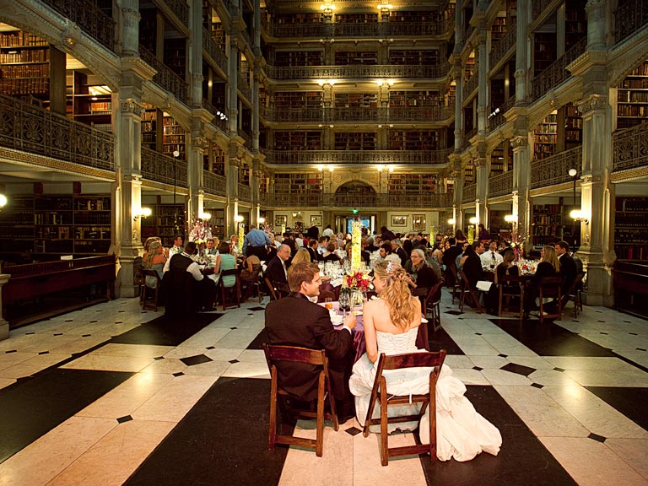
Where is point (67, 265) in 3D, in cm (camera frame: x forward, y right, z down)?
(749, -472, 41)

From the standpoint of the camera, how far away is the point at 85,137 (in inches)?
317

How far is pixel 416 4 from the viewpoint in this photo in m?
23.2

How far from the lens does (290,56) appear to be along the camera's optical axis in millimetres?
24329

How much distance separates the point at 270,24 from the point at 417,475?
82.2 feet

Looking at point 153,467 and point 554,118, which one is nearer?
point 153,467

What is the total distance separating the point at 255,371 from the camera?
4500 mm

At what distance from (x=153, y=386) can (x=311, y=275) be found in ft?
7.67

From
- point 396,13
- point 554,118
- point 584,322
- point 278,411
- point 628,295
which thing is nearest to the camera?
point 278,411

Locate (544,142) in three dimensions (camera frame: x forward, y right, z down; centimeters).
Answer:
(1313, 738, -337)

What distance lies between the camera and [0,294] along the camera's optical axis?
5610mm

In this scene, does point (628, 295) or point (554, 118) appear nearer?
point (628, 295)

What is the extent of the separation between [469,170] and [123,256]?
58.8 feet

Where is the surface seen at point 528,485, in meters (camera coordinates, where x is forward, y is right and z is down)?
(2.50, 1.29, 1.53)

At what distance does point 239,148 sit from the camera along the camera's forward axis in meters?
17.6

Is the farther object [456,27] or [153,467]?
[456,27]

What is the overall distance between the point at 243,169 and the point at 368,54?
35.1 ft

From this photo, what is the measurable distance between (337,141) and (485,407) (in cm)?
2237

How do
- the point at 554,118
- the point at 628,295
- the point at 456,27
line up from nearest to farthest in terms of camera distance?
1. the point at 628,295
2. the point at 554,118
3. the point at 456,27

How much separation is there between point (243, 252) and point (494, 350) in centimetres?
688

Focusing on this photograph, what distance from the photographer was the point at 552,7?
10.6m

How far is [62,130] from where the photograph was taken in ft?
24.4

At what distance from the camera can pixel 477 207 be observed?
1704cm
